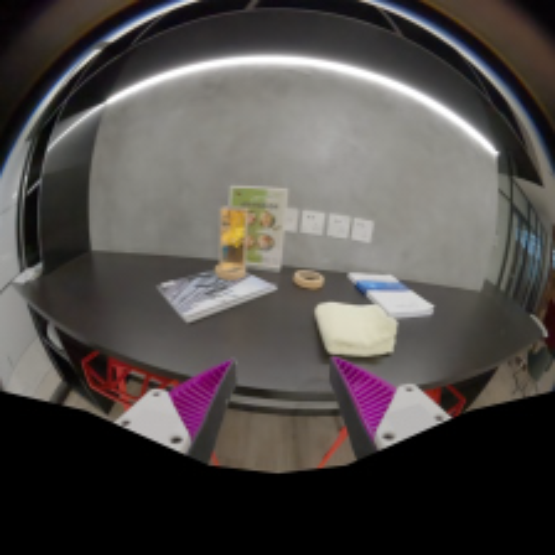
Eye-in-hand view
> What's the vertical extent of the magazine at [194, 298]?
About 1.6 centimeters.
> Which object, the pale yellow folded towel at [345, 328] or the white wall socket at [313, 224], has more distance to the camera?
The white wall socket.
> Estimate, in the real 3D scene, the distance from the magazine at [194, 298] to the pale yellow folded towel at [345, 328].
About 39.3 centimeters.
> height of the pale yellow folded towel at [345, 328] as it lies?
About 6.0 centimeters.
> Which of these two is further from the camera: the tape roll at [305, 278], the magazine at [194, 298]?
The tape roll.
